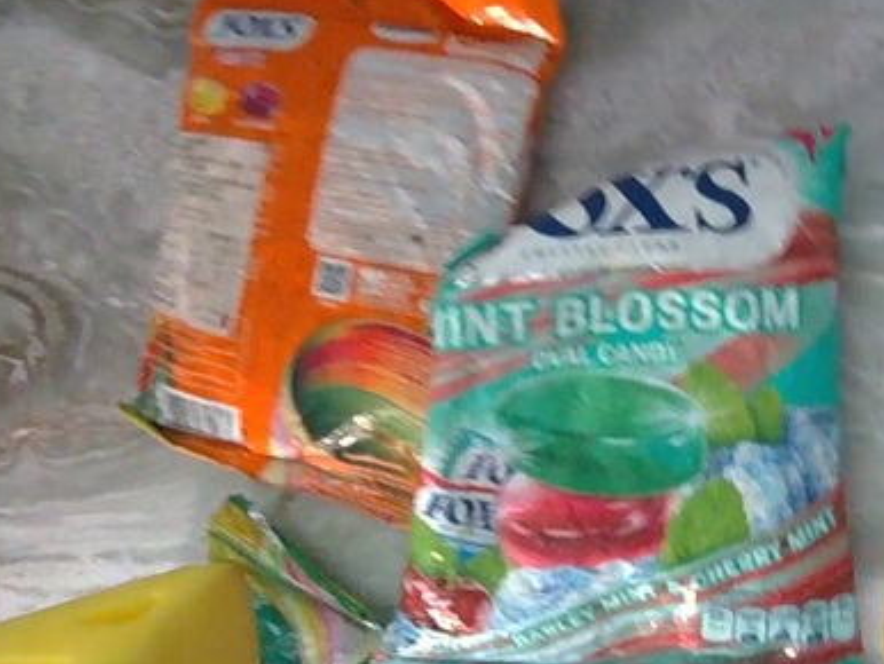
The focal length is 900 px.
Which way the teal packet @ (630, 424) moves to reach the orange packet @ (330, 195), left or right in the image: left.
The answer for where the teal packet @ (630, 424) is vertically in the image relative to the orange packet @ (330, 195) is down.
